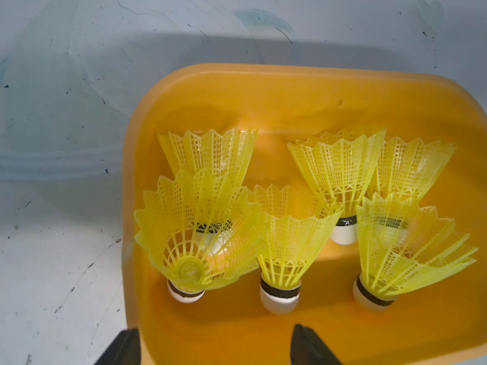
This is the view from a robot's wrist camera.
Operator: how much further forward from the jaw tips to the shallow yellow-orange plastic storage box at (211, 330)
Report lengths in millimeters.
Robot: Looks like 62 millimeters.
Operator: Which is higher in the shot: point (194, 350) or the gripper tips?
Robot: In the shot, the gripper tips appear higher than point (194, 350).
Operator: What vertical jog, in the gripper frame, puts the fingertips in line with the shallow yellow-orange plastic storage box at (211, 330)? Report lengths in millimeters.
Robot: You'd move 86 millimeters down.
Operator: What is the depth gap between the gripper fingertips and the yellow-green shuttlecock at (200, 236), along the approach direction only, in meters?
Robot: 0.07 meters.
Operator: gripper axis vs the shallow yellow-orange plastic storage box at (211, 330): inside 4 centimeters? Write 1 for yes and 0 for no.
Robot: 0
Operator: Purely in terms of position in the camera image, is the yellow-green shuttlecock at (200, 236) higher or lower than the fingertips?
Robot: In the camera image, the yellow-green shuttlecock at (200, 236) appears higher than the fingertips.
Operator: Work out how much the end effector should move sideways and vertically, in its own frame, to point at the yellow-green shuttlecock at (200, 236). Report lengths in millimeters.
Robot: It's 9 millimeters left and 20 millimeters down.
